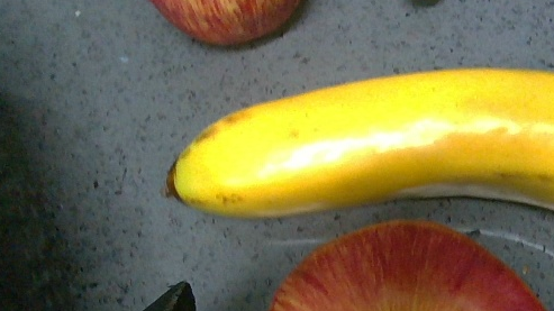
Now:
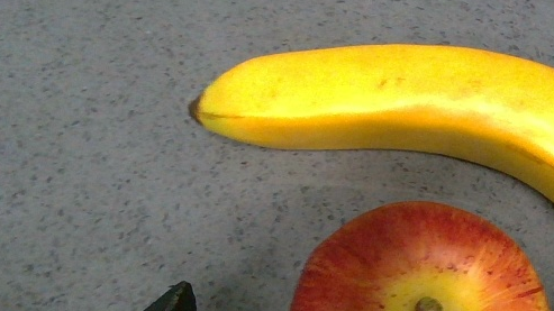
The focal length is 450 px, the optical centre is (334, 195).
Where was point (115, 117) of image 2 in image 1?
out of view
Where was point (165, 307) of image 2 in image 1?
on the gripper
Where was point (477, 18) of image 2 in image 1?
out of view
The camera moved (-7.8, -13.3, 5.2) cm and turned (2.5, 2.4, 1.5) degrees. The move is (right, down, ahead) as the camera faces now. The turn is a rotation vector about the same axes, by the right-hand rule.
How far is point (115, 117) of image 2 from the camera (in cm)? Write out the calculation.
In image 1: out of view, so can't triangulate
Estimated depth ~ 19.7 cm
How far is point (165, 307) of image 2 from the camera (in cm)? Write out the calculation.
In image 1: it moves with the camera, so can't triangulate
Estimated depth ~ 8.6 cm
